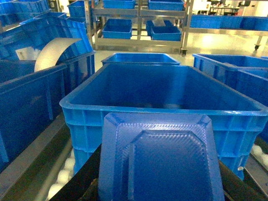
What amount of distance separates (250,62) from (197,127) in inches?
45.59

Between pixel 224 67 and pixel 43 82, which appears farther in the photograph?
pixel 224 67

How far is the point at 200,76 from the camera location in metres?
0.498

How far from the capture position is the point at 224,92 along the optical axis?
0.363m

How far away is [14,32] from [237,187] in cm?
76.7

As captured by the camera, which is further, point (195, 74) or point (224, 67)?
point (224, 67)

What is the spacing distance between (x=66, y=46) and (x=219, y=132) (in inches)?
20.87

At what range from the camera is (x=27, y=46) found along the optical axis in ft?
2.019

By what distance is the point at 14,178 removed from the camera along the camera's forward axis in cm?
29.5

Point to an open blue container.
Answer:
(167, 109)

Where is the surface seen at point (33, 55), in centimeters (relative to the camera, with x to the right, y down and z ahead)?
(-38.9, -18.3, 62.8)

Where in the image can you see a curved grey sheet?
[55,51]

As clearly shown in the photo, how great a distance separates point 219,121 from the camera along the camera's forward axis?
0.796ft

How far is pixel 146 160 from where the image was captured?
2.39 inches

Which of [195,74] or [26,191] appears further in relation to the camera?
[195,74]

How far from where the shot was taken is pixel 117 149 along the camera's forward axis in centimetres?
6.1

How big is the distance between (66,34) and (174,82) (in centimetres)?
47.0

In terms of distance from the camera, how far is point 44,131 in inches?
17.07

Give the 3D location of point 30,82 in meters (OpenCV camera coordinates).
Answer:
(-0.254, -0.054, 0.400)
